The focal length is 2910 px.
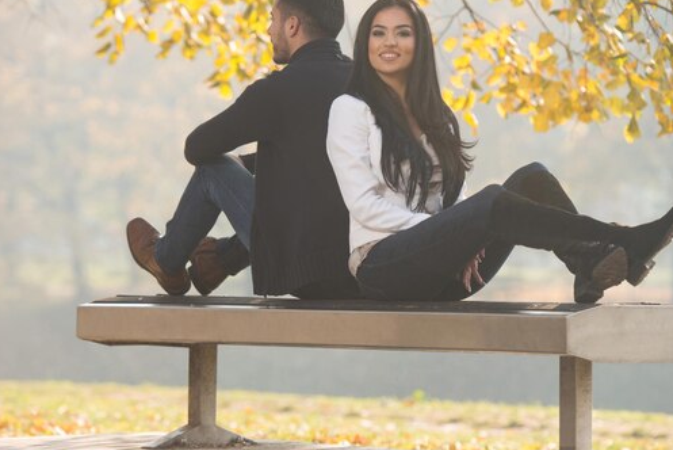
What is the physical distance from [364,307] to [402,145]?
75 cm

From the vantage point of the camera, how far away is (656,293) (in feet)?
261

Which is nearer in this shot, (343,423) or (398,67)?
(398,67)

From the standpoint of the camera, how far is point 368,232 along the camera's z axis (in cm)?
1028

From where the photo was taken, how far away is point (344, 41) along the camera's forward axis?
72419 mm

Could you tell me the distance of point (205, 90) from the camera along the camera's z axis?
7712cm

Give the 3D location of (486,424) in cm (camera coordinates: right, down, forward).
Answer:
(127, 169, 2464)

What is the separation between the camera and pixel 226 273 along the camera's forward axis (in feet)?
39.8

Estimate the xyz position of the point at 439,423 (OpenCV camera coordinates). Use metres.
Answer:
(0.89, 1.72, 25.19)

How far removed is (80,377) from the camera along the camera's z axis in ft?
216

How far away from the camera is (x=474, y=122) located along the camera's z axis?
742 inches

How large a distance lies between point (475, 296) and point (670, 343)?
6481cm

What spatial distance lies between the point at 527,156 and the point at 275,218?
66.1 metres

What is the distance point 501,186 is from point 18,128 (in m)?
69.2

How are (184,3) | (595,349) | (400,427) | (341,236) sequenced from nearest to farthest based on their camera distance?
(595,349) → (341,236) → (184,3) → (400,427)

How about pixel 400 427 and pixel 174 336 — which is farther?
pixel 400 427

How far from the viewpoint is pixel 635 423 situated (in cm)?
2636

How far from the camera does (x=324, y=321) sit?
32.2ft

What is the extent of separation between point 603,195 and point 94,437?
199 ft

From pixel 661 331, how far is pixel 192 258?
299 centimetres

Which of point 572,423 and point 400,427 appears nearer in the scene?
point 572,423

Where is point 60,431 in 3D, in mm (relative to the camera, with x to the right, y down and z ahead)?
(-1873, 1400, 19746)

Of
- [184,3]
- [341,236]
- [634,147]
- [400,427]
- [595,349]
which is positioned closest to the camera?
[595,349]
